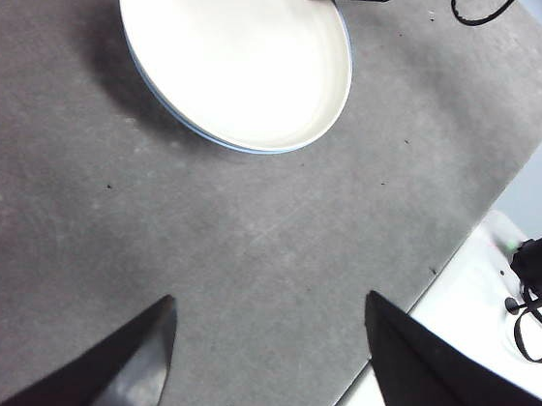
Q: Estimate the distance from the camera to the spot at 422,348.
A: 8.8cm.
Q: Find a blue plate and give the pixel. If something is missing from the image, reply N/A.
A: 186,121
Q: Looking at this photo, is the spot at 401,111 farther from the camera than the spot at 359,342? Answer yes or no.
A: Yes.
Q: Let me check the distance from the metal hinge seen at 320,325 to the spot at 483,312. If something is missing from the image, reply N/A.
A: N/A
Q: Locate the white plate with one point. If something is missing from the image, reply N/A.
A: 237,55
